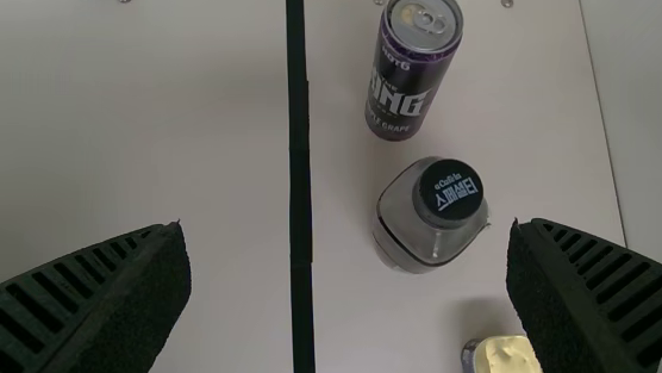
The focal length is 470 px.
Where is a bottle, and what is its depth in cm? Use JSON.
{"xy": [432, 211], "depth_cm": 26.8}
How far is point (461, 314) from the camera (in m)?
0.42
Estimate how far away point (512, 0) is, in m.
0.51
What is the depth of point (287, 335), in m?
0.40
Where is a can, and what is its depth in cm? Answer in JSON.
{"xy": [422, 19], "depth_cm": 31.5}
